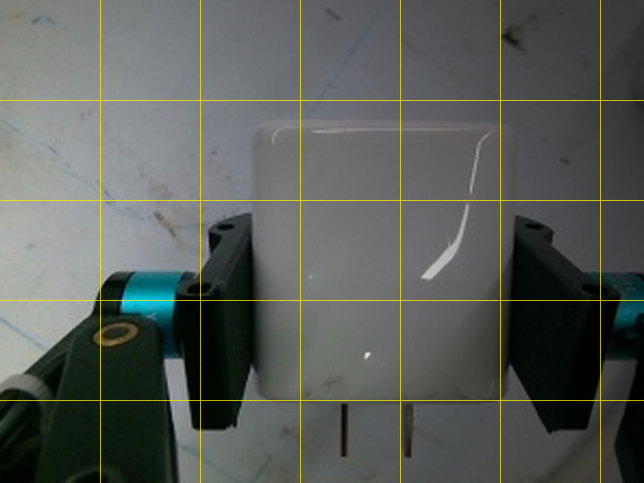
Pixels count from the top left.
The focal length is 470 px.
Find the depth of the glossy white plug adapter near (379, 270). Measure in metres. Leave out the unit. 0.087
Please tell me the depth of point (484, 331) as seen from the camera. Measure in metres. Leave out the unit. 0.087
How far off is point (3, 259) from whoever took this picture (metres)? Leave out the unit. 0.154
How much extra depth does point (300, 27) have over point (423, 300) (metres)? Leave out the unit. 0.066
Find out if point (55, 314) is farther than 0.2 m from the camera no
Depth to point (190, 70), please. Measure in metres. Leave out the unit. 0.153
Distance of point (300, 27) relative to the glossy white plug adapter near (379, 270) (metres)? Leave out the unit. 0.101
